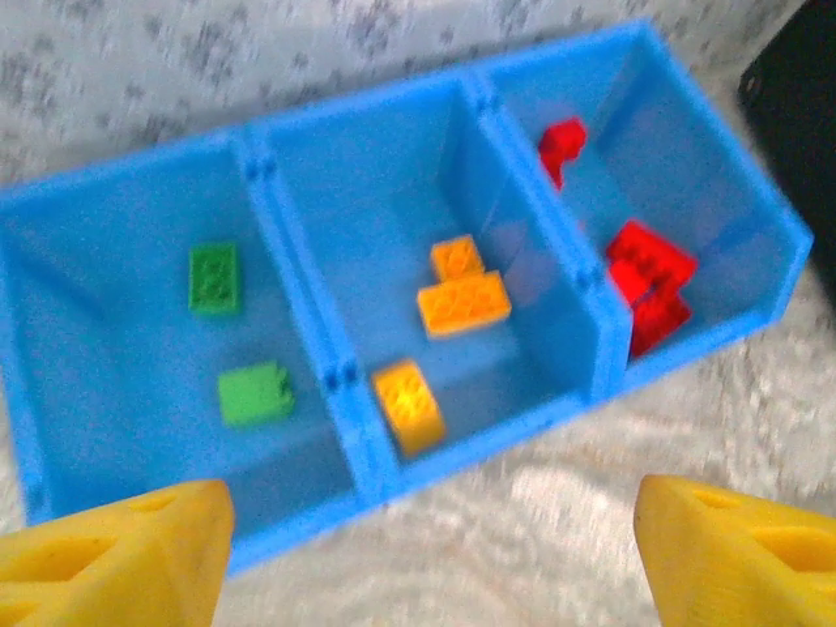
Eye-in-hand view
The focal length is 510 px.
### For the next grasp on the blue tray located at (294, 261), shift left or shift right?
left

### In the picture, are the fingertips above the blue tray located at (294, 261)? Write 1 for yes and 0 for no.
0

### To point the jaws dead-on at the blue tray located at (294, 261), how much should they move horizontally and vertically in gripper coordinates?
75 millimeters left and 24 millimeters down

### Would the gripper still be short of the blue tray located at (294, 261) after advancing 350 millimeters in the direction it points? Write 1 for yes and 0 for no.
0

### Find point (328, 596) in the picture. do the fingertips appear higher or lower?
higher

